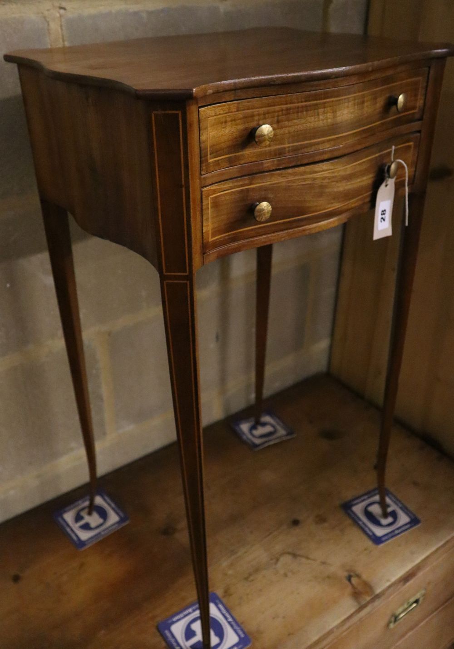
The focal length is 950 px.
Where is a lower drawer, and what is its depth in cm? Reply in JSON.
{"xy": [299, 194], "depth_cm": 123.2}
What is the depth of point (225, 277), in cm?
176.5
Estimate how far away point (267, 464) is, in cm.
178.5
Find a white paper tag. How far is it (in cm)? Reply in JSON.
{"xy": [384, 209], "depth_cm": 134.0}
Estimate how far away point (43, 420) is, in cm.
163.5
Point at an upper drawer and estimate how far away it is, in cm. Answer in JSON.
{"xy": [308, 119], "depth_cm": 119.7}
